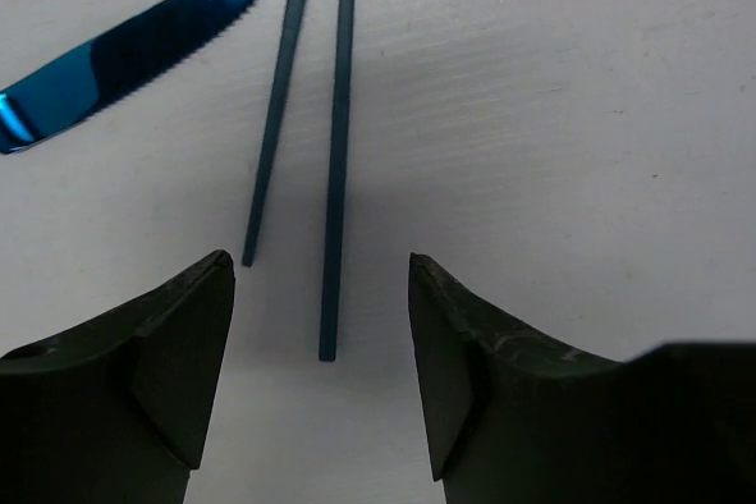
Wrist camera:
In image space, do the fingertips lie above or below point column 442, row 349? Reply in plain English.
In the picture, the fingertips are above point column 442, row 349.

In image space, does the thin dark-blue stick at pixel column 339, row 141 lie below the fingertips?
No.

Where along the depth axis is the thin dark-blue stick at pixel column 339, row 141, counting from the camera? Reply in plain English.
The picture puts the thin dark-blue stick at pixel column 339, row 141 at a depth of 170 millimetres.

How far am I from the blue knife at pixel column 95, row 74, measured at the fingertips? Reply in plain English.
Distance from the claw tips to the blue knife at pixel column 95, row 74 is estimated at 96 millimetres.

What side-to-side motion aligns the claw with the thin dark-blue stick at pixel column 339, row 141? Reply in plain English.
The side offset from the fingertips to the thin dark-blue stick at pixel column 339, row 141 works out to 6 millimetres to the right.

